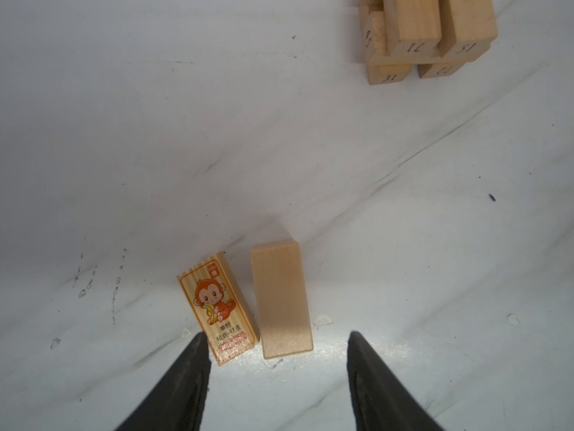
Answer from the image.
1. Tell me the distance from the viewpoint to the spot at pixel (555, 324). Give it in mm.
183 mm.
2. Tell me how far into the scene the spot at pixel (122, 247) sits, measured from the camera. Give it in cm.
16.3 cm.
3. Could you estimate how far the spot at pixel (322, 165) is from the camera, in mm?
173 mm.
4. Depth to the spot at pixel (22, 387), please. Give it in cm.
15.7 cm.
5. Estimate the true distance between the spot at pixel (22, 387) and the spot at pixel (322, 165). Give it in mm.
246 mm.
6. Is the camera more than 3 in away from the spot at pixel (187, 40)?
Yes.
